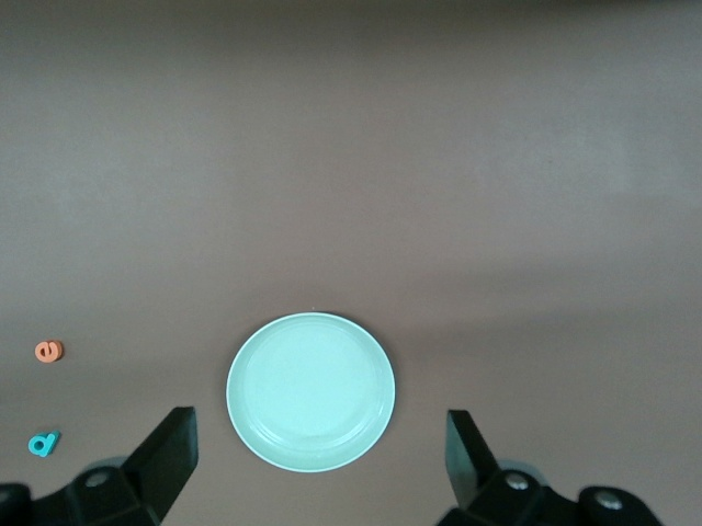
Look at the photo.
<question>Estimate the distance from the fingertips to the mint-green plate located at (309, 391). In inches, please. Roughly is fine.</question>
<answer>15 in</answer>
